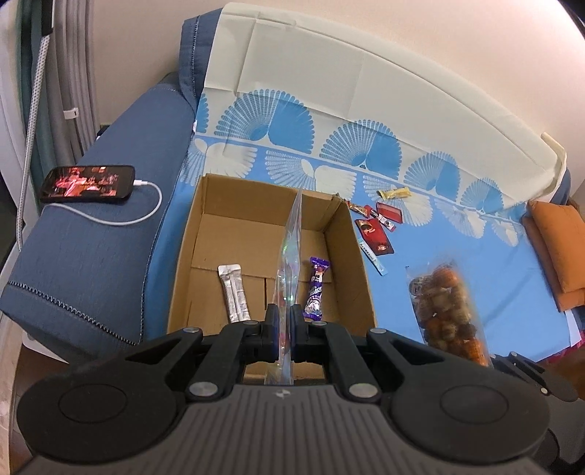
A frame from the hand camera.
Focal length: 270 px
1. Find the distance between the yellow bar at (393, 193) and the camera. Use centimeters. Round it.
Somewhere near 78 cm.
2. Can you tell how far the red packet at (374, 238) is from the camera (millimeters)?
The camera is 656 mm from the red packet at (374, 238).
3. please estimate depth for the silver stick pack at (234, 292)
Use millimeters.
Somewhere near 429 mm.
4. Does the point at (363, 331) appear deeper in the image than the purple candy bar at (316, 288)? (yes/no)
no
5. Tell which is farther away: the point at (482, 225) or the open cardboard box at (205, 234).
The point at (482, 225) is deeper.
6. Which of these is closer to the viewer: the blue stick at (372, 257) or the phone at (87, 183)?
The phone sits closer.
